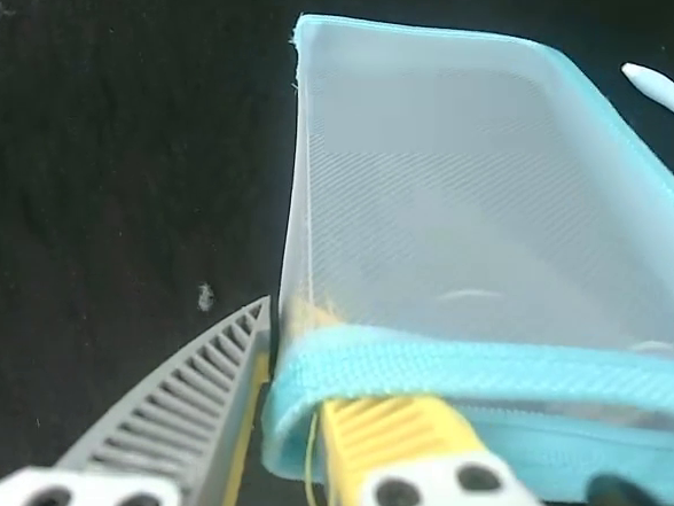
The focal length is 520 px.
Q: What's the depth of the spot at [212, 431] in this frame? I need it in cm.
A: 8.9 cm
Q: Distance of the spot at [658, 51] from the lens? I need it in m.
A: 0.264 m
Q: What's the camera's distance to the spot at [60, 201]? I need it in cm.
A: 27.4 cm
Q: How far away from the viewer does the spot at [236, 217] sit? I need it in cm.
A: 26.9 cm
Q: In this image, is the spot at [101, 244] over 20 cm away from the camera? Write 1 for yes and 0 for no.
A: 1
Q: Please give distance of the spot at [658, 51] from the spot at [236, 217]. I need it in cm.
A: 23.1 cm
